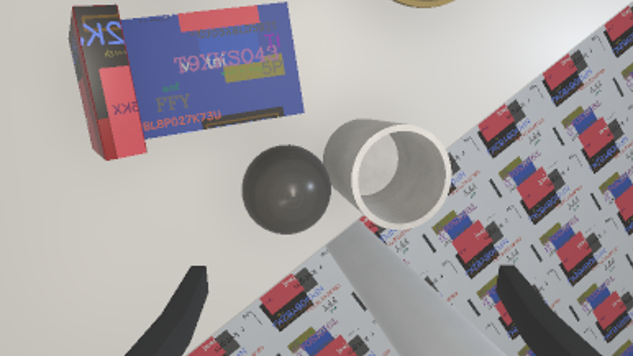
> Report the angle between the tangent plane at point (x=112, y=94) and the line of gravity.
72°
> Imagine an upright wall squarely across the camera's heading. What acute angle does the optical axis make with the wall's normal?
74°
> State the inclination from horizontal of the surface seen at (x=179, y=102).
0°
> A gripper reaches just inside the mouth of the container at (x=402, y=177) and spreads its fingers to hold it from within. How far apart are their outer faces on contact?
2.2 inches
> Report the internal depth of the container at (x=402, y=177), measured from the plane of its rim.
3.0 inches
